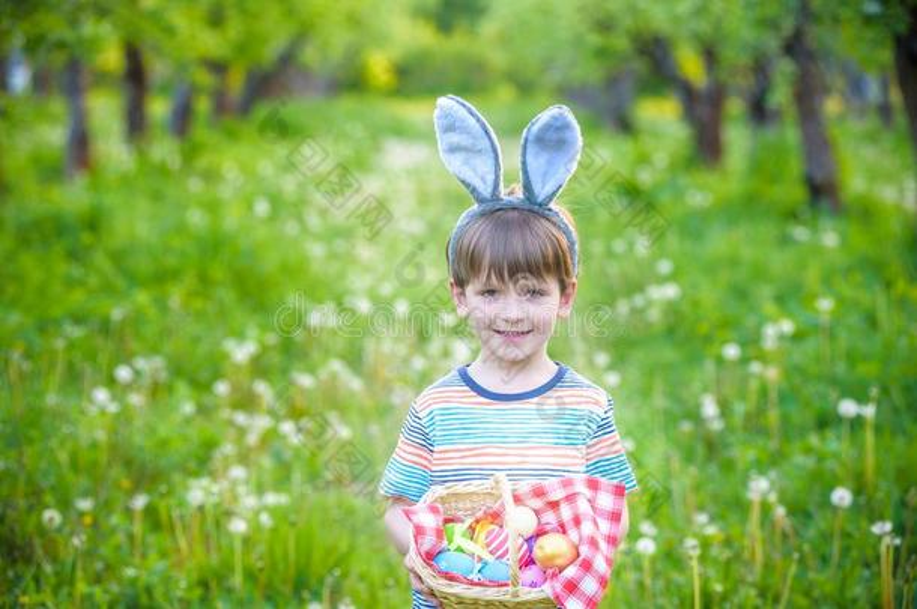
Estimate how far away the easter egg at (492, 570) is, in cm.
205.1
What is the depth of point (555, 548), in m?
2.035
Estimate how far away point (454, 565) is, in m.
2.055
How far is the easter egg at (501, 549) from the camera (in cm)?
210.5
